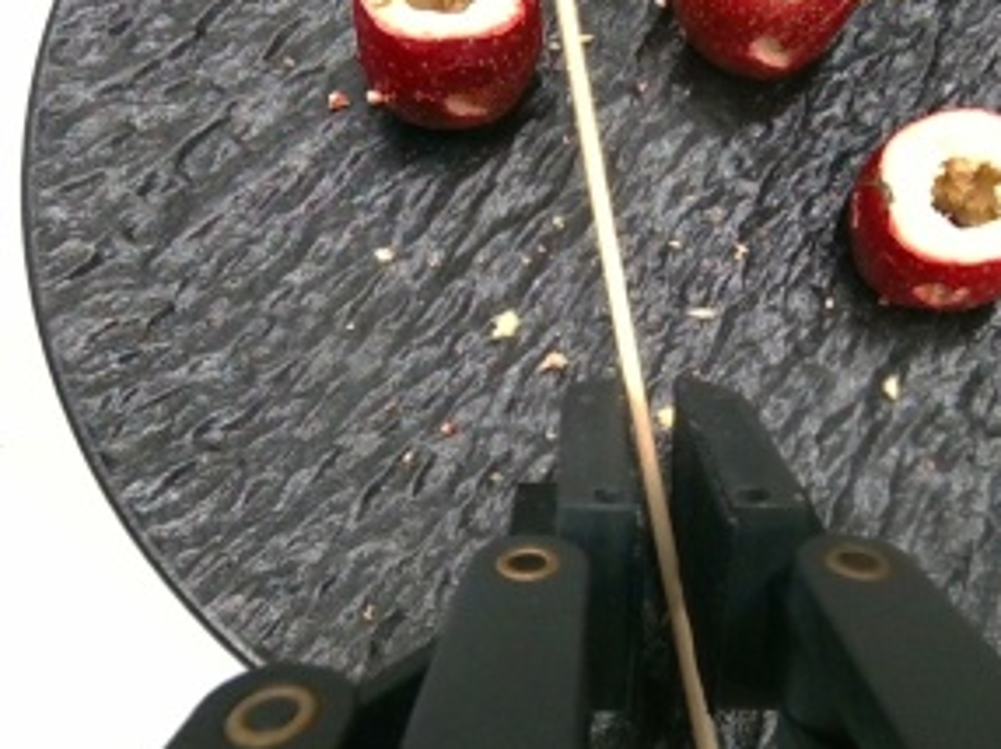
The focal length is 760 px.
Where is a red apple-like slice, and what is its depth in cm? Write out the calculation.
Pixel: (960, 194)
Edge pixels: (959, 110), (959, 309)
Size in pixels = 309 - 110 = 199 px
Physical size ≈ 3.0 cm
Depth = focal length · physical size / size in pixels = 760 · 3.0 / 199 = 11.5 cm
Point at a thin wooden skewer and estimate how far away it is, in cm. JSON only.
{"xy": [708, 740], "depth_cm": 9.2}
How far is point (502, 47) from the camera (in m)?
0.113
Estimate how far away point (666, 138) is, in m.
0.130
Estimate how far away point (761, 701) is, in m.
0.075
